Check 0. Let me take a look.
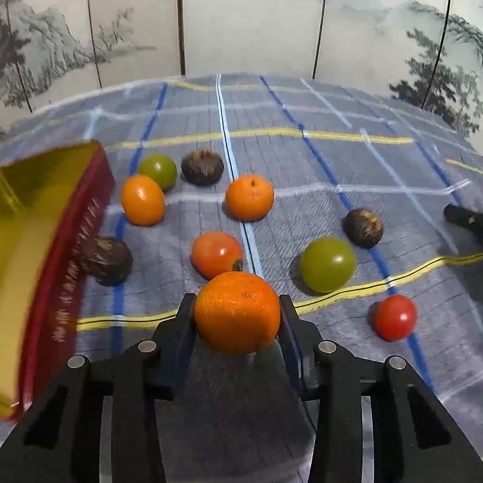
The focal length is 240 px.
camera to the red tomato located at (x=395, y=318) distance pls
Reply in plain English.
Approximately 11.7 cm.
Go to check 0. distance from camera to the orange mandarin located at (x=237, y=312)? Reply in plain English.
The depth is 9.3 cm.
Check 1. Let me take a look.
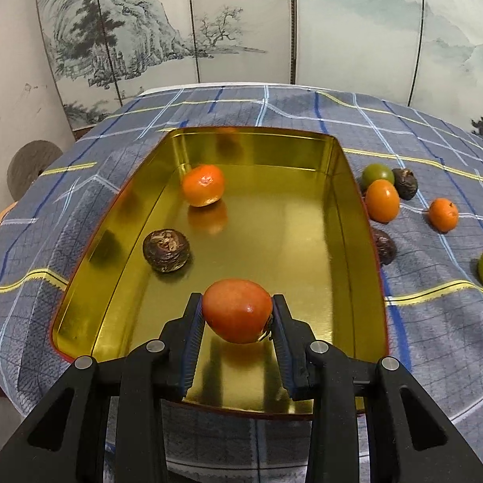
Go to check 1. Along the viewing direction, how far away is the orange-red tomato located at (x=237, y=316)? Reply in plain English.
About 9.7 cm.
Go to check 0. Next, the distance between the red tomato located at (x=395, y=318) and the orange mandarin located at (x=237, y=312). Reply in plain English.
It comes to 10.0 cm.
